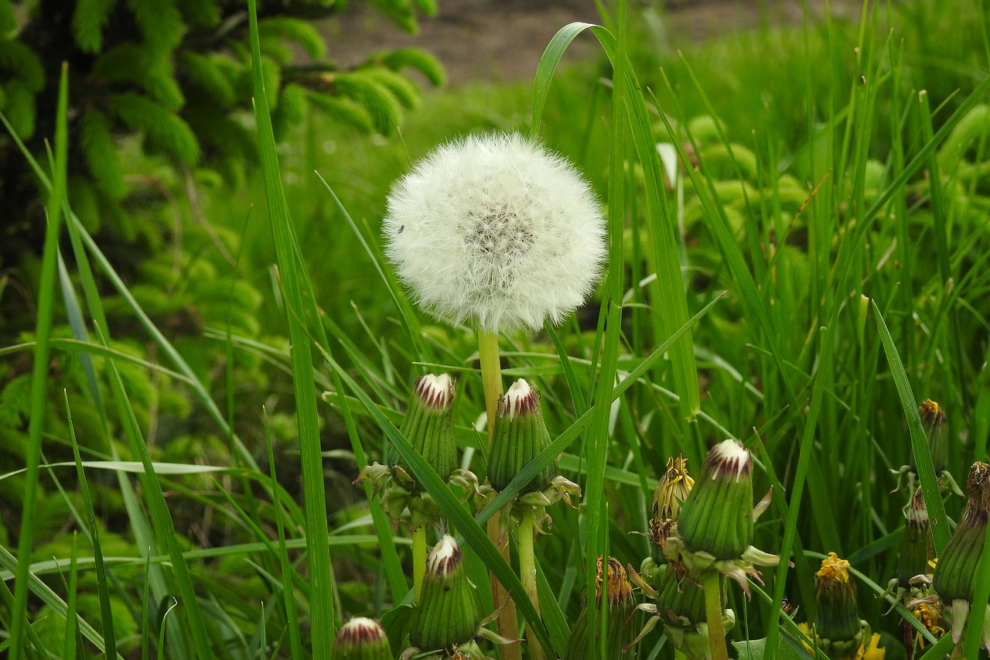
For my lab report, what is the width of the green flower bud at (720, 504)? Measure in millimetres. about 12 mm
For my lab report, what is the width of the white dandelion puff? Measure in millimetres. about 43 mm
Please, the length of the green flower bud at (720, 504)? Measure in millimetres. about 21 mm
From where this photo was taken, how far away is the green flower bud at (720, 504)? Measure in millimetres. about 218 mm
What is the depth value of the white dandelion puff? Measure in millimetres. about 256 mm
